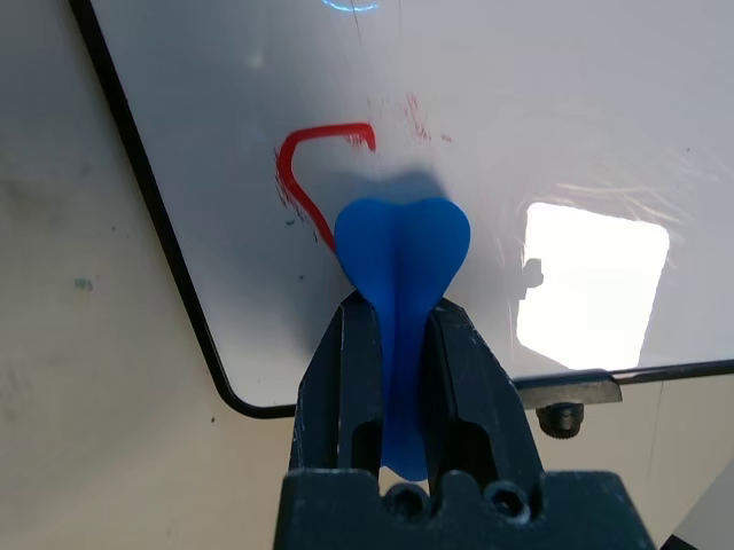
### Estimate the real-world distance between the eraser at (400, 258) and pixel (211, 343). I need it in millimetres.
70 mm.

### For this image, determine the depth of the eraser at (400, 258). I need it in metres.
0.110 m.

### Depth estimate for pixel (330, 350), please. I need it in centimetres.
9.5 cm.

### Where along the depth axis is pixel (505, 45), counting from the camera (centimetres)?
11.2 cm.

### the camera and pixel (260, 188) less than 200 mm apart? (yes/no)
Yes.

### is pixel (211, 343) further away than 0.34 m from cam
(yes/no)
No.

